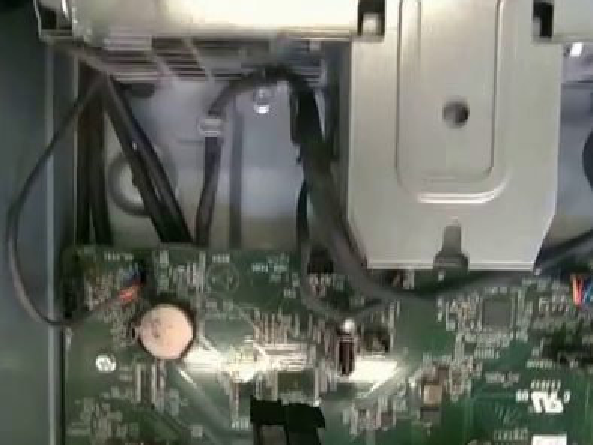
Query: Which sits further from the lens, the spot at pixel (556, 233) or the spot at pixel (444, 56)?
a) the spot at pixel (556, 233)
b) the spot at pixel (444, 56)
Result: a) the spot at pixel (556, 233)
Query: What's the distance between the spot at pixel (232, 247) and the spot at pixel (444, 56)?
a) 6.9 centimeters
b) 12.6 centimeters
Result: b) 12.6 centimeters
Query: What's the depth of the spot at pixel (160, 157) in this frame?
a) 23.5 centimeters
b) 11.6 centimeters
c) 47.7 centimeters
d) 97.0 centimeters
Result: a) 23.5 centimeters
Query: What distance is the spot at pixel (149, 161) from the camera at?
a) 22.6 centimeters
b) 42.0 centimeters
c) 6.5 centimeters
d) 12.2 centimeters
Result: a) 22.6 centimeters
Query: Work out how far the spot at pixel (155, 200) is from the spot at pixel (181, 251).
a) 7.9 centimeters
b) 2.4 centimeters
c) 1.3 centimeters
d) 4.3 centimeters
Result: b) 2.4 centimeters
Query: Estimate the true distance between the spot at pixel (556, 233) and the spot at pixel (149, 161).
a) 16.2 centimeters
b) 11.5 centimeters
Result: a) 16.2 centimeters
